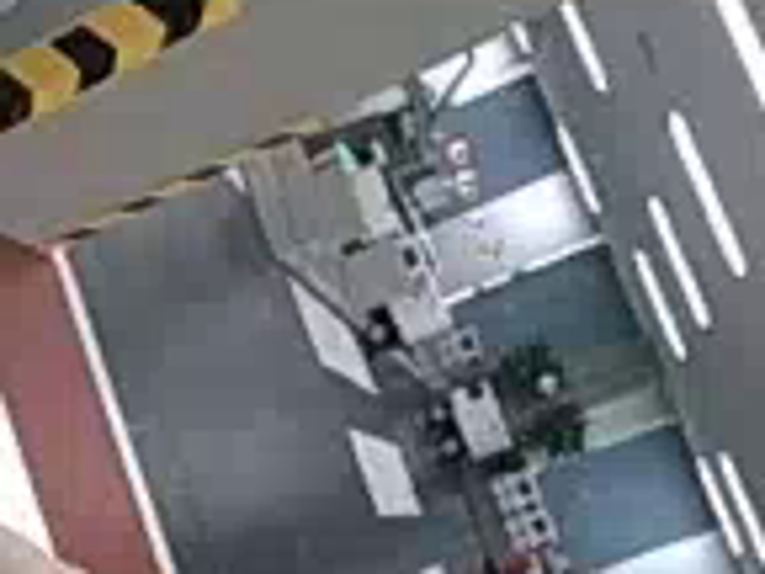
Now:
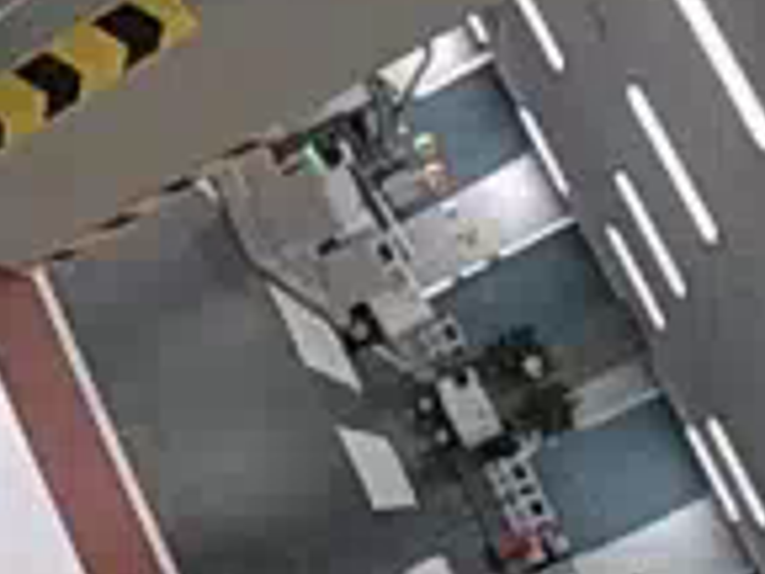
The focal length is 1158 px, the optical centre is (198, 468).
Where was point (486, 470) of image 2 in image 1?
[491, 484]
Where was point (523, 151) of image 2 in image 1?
[556, 167]
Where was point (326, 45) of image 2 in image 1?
[369, 40]
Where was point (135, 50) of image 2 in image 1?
[174, 29]
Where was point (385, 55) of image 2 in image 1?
[426, 58]
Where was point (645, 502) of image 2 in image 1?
[649, 529]
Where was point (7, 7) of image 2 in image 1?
out of view
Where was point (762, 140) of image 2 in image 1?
out of view
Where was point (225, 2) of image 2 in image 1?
out of view
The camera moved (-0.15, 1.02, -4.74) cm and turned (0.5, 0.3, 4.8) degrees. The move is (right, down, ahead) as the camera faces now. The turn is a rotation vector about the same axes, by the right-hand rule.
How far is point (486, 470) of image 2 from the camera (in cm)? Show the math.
Match in image 1: (491, 484)
Lens distortion: small
Without the rotation = (491, 484) rotated by (-0.5, -0.3, -4.8) degrees = (485, 470)
Disparity in x = 485 - 486 = -1 px, too small to triangulate
Estimated depth ≈ 942.0 cm
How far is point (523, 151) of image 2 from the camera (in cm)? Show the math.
Match in image 1: (556, 167)
Lens distortion: small
Without the rotation = (556, 167) rotated by (-0.5, -0.3, -4.8) degrees = (523, 150)
Disparity in y = 150 - 151 = -1 px, too small to triangulate
Estimated depth ≈ 846.6 cm
